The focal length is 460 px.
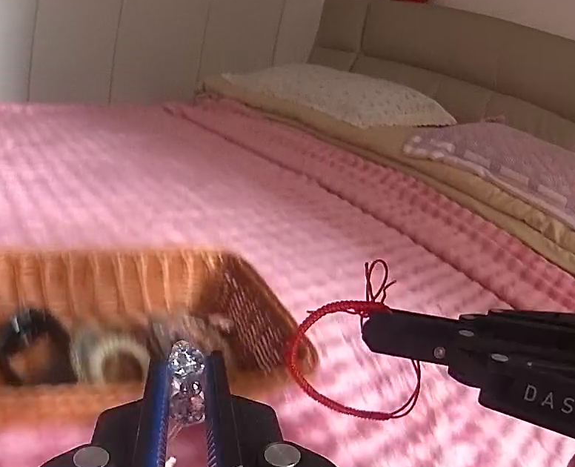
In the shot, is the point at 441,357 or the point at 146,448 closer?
the point at 146,448

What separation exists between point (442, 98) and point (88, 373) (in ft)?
5.096

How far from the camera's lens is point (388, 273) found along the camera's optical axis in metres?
0.670

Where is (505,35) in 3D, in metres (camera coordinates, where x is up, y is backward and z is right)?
(0.697, -1.396, 0.816)

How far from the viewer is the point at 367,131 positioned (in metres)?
1.175

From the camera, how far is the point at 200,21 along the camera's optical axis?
217.0 centimetres

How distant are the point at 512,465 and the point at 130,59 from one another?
2.206m

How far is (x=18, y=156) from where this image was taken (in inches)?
28.93

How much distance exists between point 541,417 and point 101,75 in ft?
7.306

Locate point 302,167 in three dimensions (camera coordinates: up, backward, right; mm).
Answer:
(153, -1065, 38)

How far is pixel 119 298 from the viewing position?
0.405m

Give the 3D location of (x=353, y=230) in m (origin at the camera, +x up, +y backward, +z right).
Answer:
(0.005, -0.795, 0.117)

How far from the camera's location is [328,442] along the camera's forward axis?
0.335 m

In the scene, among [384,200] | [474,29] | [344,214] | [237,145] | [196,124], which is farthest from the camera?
[474,29]

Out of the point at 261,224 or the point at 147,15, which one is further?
the point at 147,15

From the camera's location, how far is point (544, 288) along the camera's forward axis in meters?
0.744

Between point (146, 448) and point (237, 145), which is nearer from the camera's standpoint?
point (146, 448)

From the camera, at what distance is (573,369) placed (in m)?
0.141

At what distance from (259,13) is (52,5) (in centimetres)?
115.2

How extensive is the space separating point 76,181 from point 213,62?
1.839 metres

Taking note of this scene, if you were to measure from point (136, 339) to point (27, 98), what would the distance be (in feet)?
6.290

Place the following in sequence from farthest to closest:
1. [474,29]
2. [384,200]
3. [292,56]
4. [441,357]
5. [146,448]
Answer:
[292,56]
[474,29]
[384,200]
[441,357]
[146,448]

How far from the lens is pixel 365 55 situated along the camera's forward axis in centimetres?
182.9
